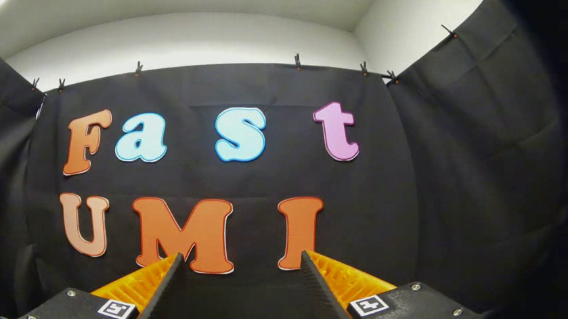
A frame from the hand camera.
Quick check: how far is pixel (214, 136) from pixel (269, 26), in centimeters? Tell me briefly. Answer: The 3D distance between pixel (214, 136) and pixel (269, 26) comes to 153.6 centimeters.
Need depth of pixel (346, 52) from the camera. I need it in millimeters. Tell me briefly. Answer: Pixel (346, 52) sits 1736 millimeters from the camera.
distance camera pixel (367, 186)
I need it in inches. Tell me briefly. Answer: Measured from the camera, pixel (367, 186) is 29.4 inches away.
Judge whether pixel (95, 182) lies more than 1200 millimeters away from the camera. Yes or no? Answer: No.
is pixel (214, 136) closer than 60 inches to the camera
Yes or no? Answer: Yes.
